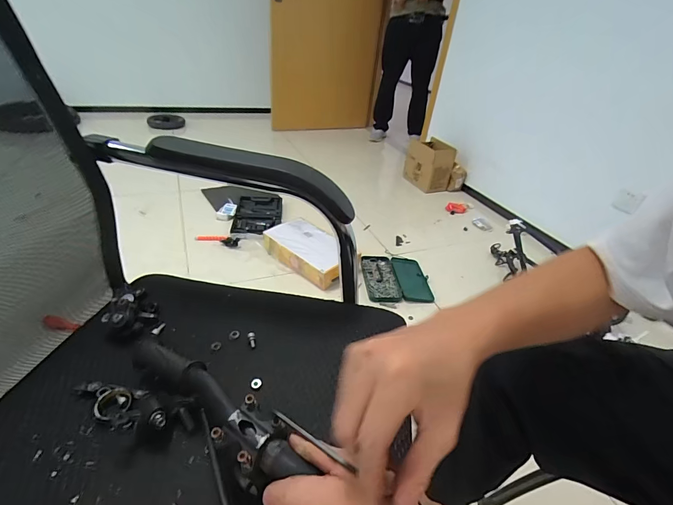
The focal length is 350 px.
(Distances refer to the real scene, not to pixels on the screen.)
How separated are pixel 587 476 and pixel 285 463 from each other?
0.372 meters

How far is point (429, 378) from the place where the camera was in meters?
0.208

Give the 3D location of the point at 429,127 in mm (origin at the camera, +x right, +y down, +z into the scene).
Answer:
(579, -772, 2142)

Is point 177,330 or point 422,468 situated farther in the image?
point 177,330

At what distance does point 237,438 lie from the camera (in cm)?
26.9

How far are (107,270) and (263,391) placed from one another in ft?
1.110

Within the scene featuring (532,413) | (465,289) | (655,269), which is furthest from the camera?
(465,289)

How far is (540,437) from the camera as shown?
0.421 meters

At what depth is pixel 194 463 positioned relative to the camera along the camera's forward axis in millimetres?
330

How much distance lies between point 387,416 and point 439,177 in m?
2.011

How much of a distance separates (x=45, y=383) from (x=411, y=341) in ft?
1.392

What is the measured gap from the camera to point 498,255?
1.503 m

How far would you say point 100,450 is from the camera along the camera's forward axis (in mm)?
330

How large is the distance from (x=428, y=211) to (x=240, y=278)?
3.507ft

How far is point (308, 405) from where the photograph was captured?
0.382 m

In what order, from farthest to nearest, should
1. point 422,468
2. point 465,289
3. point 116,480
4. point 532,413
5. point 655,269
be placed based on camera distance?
1. point 465,289
2. point 532,413
3. point 116,480
4. point 655,269
5. point 422,468

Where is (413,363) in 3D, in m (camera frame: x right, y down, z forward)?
(0.045, 0.065, 0.204)

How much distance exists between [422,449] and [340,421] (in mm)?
52

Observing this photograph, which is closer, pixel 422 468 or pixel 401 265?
pixel 422 468

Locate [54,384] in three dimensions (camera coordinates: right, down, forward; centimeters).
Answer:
(-31.7, 14.9, 39.0)

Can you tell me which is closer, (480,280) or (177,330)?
(177,330)

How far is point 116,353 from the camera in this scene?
1.388 feet

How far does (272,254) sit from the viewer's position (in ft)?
4.399
